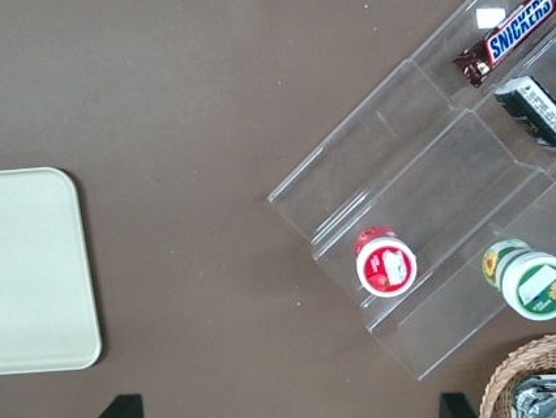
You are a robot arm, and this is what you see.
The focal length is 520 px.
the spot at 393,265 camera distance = 41.9 centimeters.
